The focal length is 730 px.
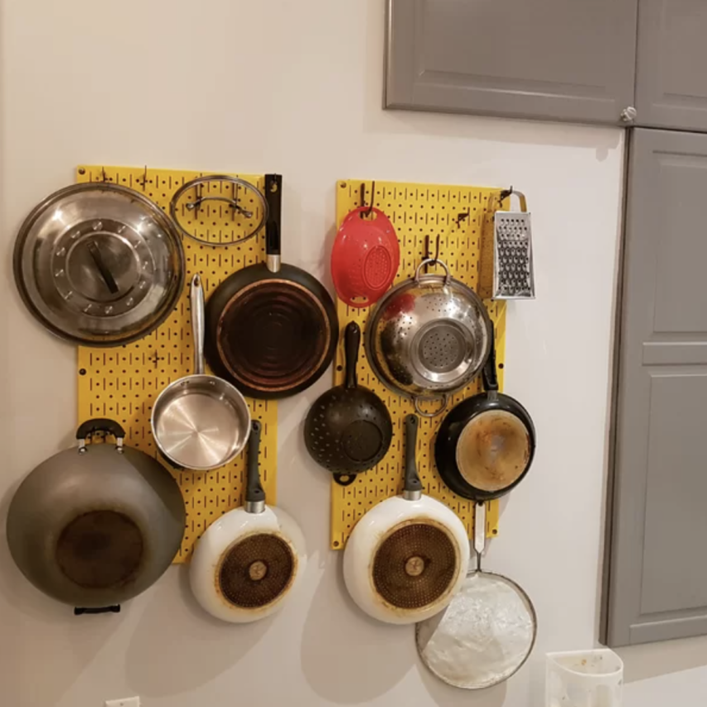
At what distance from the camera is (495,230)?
1592mm

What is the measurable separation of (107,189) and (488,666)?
1360 millimetres

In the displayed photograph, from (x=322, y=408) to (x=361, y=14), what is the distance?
0.84 m

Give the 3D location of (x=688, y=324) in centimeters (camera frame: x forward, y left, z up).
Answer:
(178, -81, 7)

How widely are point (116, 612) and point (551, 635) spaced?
1.04m

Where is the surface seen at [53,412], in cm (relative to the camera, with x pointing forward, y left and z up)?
(146, 60, -12)

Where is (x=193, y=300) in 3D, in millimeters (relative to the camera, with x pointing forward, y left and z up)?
(1447, 318, 105)

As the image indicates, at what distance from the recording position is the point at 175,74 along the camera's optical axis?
1.45m

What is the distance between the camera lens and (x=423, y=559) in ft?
5.35

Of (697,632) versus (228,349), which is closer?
(228,349)

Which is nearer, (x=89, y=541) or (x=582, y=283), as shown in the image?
(x=89, y=541)

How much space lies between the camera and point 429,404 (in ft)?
5.45

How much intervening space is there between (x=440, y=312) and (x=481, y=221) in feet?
0.81

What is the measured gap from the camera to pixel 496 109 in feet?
5.28

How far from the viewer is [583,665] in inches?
71.7

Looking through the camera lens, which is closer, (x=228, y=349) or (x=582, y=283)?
(x=228, y=349)

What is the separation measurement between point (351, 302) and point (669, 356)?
801 millimetres

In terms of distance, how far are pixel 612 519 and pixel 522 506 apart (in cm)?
23

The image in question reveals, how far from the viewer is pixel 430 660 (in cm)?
172

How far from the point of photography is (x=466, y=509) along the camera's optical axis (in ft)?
5.63

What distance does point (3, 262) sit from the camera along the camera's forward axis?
1398 mm
